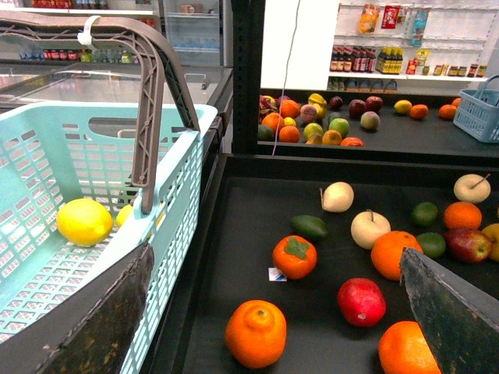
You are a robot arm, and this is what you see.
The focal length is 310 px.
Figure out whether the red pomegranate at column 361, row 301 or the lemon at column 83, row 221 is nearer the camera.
Pretty sure it's the lemon.
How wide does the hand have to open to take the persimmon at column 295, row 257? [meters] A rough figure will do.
Roughly 0.08 m.
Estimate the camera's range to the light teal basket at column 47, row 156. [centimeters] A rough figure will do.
I'd estimate 47 cm.
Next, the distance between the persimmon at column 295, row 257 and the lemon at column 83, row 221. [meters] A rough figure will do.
I'd say 0.37 m.
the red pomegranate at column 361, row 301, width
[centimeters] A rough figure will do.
Maybe 7 cm.
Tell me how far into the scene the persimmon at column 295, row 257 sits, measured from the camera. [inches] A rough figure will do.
Maybe 24 in.
